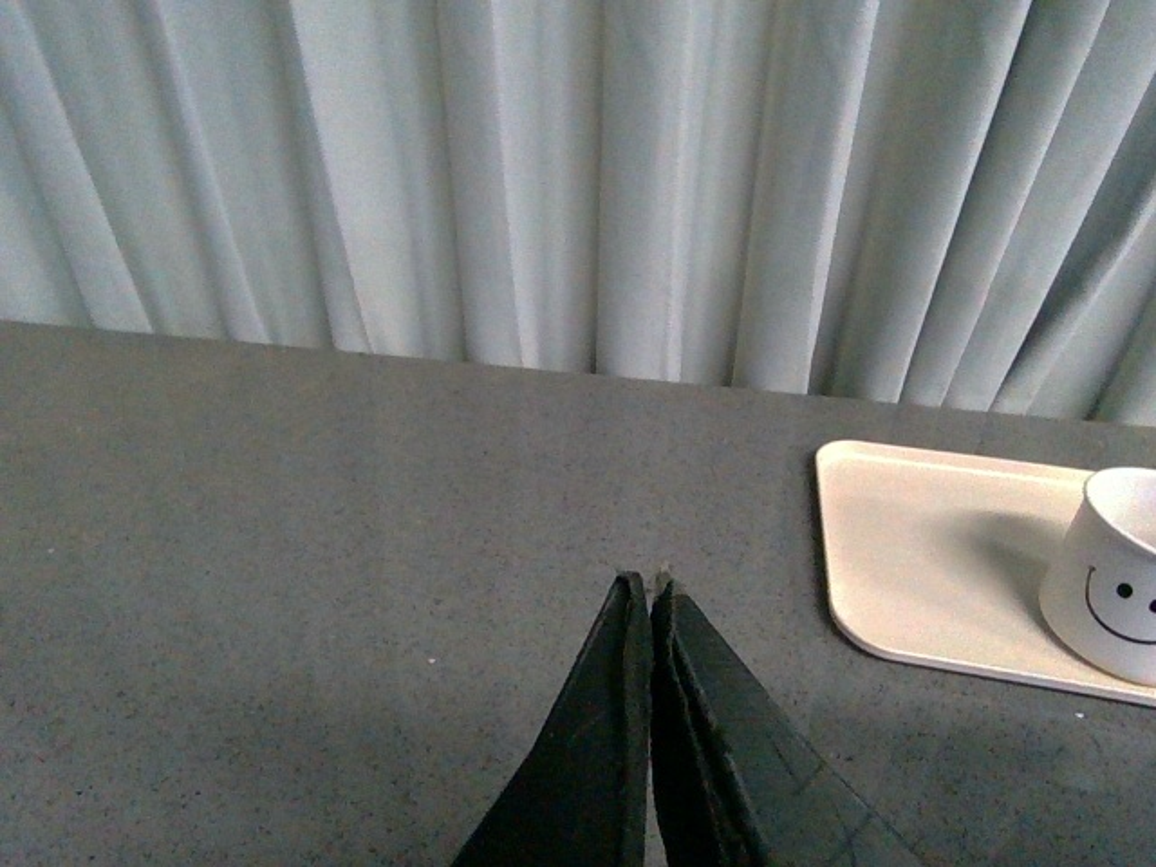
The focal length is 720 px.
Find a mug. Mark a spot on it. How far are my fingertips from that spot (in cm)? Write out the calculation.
Where the fingertips would meet: pixel (640, 596), depth ≈ 10.2 cm
Mug: pixel (1097, 591), depth ≈ 39.0 cm
Forward = object depth − fingertip depth = 39.0 − 10.2 = 28.8 cm
Right of the fingertips ≈ 27.5 cm
Down from the fingertips ≈ 5.9 cm
Total distance = √(forward² + right² + down²) = √(28.8² + 27.5² + 5.9²) = 40.3 cm
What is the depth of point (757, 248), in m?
0.642
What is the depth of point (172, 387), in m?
0.677
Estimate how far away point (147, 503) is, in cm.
51.4
